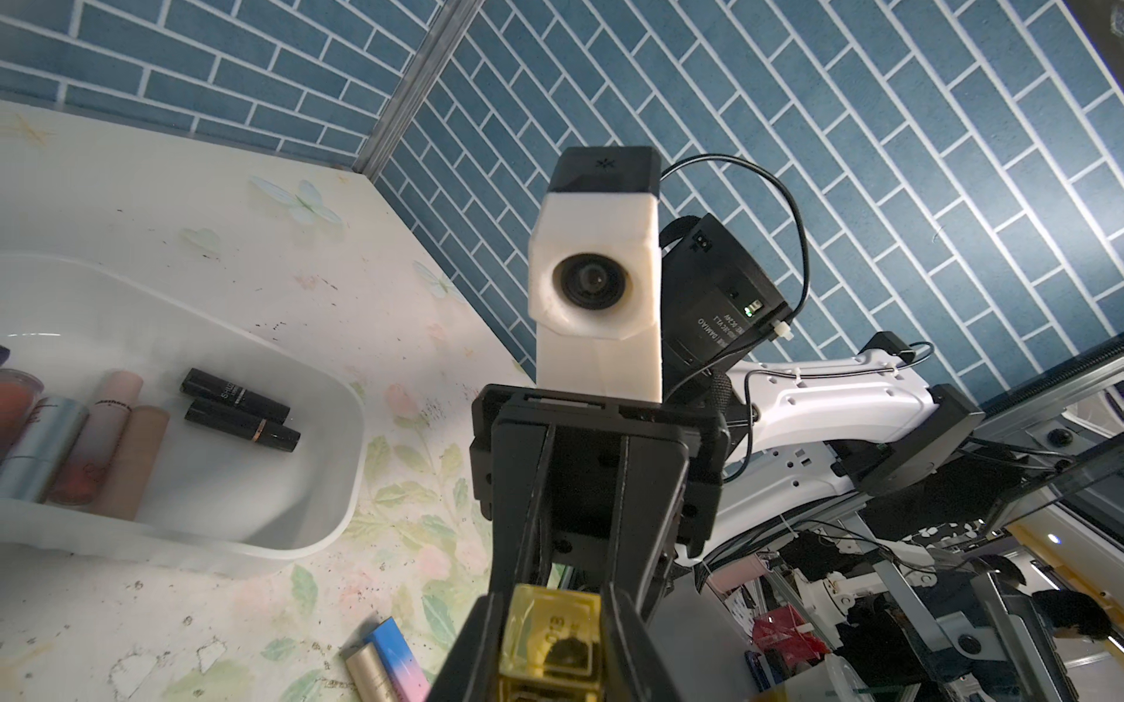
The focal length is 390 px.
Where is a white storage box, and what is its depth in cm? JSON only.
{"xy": [243, 505], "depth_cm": 30.6}
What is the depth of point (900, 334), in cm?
59.4
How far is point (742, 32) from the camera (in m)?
0.54
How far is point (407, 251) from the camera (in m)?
0.71
